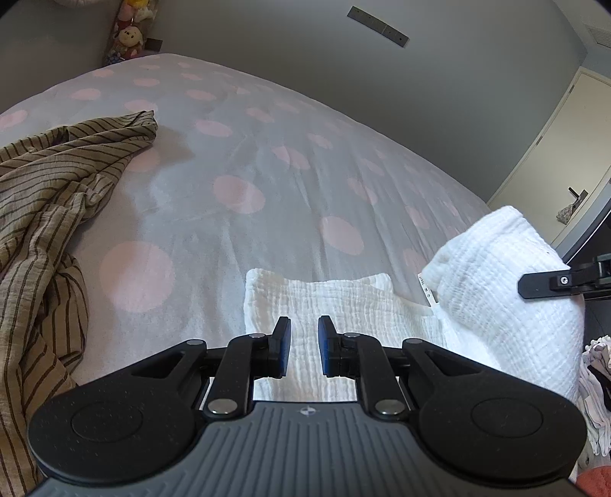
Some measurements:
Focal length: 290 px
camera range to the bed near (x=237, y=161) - 39.8 cm
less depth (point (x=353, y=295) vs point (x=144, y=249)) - Point (x=144, y=249)
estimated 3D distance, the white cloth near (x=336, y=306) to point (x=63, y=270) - 25.2 cm
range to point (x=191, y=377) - 7.3 cm
